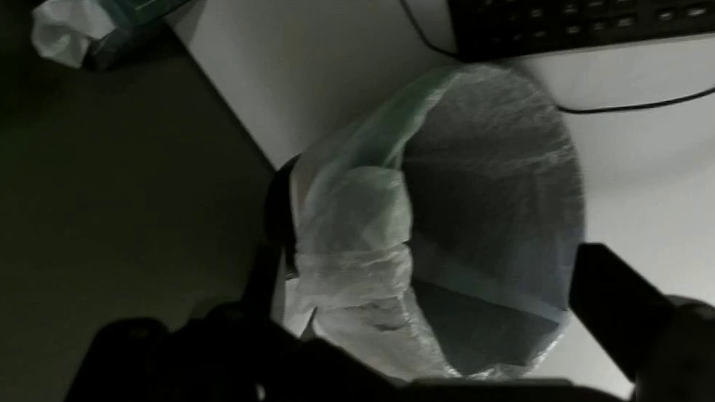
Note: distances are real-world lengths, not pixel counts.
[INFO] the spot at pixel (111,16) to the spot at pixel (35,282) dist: 30.3 cm
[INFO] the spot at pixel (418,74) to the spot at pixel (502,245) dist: 21.0 cm
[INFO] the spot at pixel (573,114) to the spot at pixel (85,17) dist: 52.0 cm
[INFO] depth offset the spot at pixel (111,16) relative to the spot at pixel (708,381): 48.0 cm
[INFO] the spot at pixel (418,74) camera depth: 57.8 cm
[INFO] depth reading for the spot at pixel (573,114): 52.7 cm
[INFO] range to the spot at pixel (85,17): 57.1 cm
